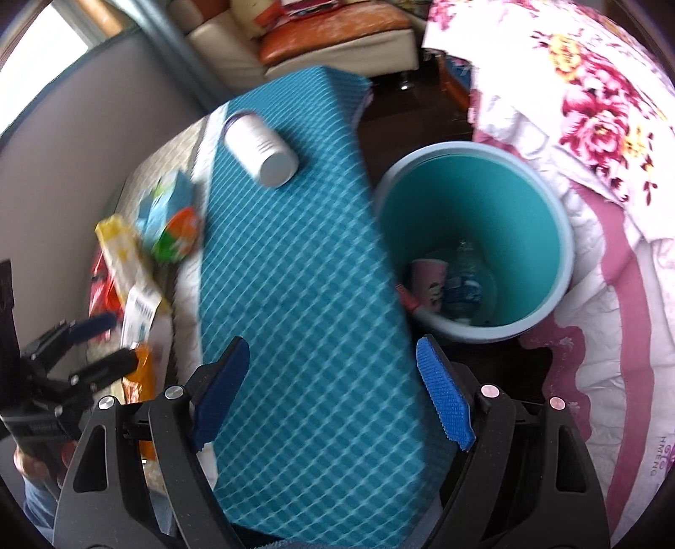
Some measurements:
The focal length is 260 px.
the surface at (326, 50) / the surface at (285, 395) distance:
112.2 cm
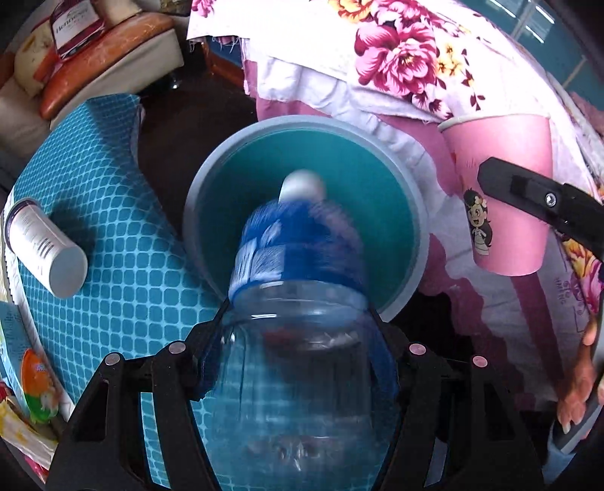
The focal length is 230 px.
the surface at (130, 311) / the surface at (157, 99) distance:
118.4 cm
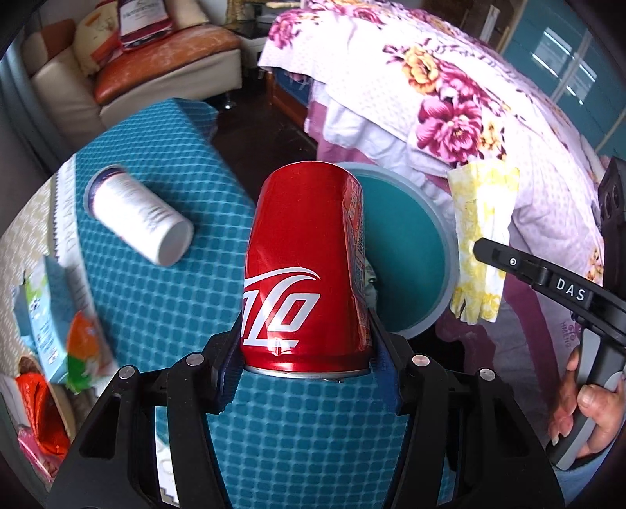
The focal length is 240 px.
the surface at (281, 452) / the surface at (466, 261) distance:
20.7 cm
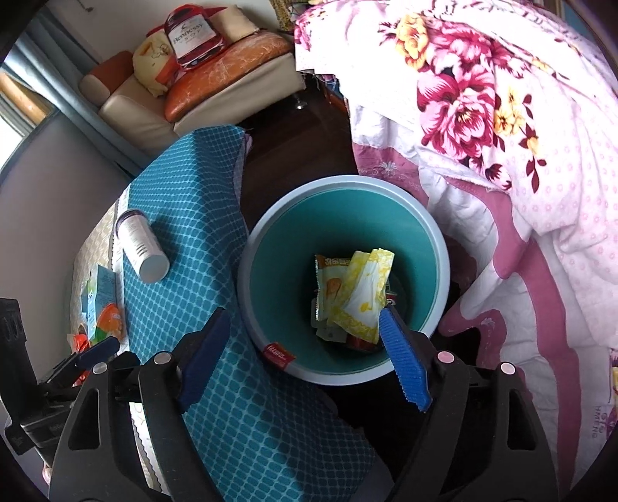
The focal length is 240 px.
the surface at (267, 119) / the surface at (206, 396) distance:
130.6 cm
